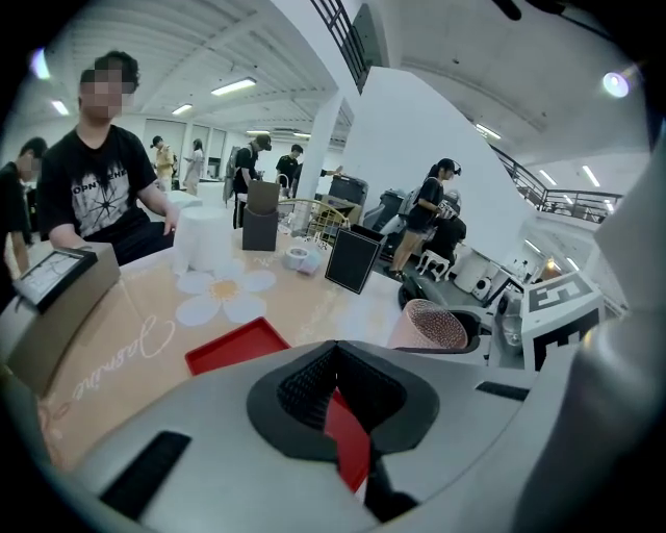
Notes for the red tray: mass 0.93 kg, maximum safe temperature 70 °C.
Measure pixel (327,346) to the cup near (432,325), straight line. Report lengths in metres. No need to be exact. Just the number. 0.15
Tell me how far into the scene the cup near (432,325) sits, measured from the camera. Report lengths in metres. No need to be exact. Just the number. 0.17
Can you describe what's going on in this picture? A robot gripper reaches over a table with a flower-patterned cover, where a red tray, dark boxes and a white cylindrical object are set out. A person in a black graphic T-shirt sits at the left of the table. Several other people stand around in the large, white-walled indoor space behind.
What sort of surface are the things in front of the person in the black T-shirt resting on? They are on a table with a peach-coloured cover decorated with white flowers and writing.
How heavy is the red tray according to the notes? 0.93 kg
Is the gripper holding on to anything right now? No, its jaws are open and don't appear to be holding anything.
